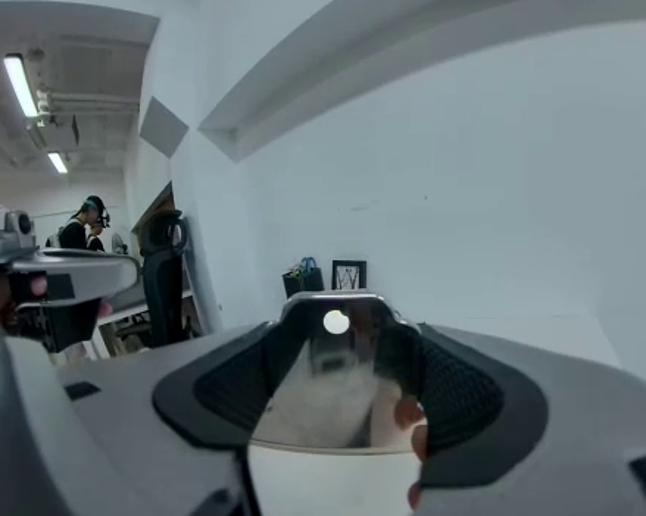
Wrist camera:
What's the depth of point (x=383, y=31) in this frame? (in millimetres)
355 mm, roughly.
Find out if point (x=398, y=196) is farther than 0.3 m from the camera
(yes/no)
Yes.
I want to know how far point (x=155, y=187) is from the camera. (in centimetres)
I'd estimate 167.0 cm.
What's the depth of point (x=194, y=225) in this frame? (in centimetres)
Roughly 86.4 cm from the viewpoint.
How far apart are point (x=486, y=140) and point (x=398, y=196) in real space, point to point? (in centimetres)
Approximately 22.6 cm.
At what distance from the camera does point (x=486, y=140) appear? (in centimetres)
Looks like 32.3 cm.
